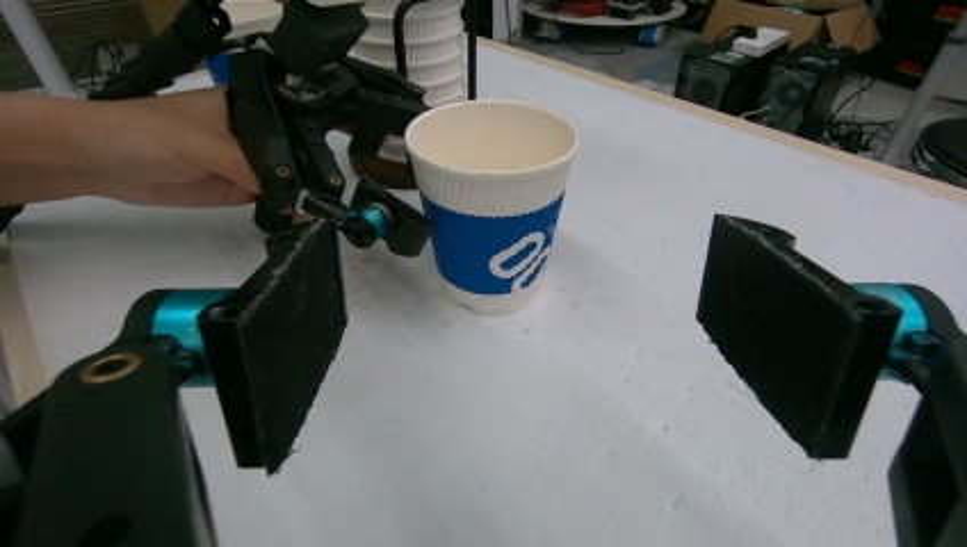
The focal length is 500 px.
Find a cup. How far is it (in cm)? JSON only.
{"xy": [496, 206], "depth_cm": 21.3}
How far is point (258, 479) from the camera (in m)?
0.20
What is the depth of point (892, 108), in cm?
202.0
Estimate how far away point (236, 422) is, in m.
0.07
